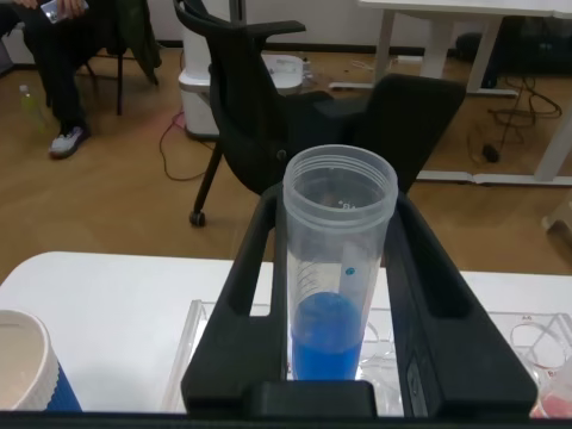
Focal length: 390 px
The surface at (x=91, y=114) is less than 0.9 m from camera, true? (Y/N)
Answer:
N.
i need the depth for the surface at (x=29, y=267)
Answer in metres.
Answer:
0.35 m.
When you look at this picture and think about how far things are from the camera, which would you say is nearer, the surface at (x=445, y=241) or the surface at (x=535, y=128)?
Answer:
The surface at (x=445, y=241).
What's the range from the camera to the surface at (x=340, y=43) in metres?
Answer:
2.93 m.
please estimate depth for the surface at (x=240, y=187)
Answer in metres.
Answer:
1.62 m.
Tell me the distance from the viewpoint to the surface at (x=323, y=112). Answer in metres.
Answer:
0.70 m.
